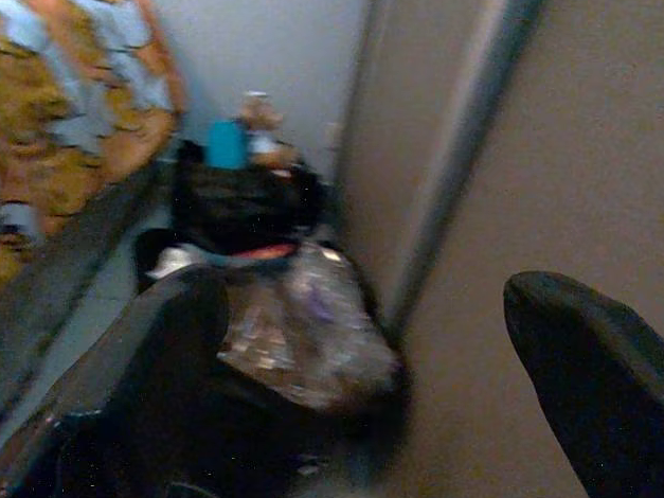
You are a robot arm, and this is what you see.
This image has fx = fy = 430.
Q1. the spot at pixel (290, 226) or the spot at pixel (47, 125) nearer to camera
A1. the spot at pixel (47, 125)

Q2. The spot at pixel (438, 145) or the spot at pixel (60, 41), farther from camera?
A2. the spot at pixel (60, 41)

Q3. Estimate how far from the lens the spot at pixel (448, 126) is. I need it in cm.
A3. 55 cm

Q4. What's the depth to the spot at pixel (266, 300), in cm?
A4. 68 cm

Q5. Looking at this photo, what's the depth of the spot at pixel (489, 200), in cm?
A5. 52 cm

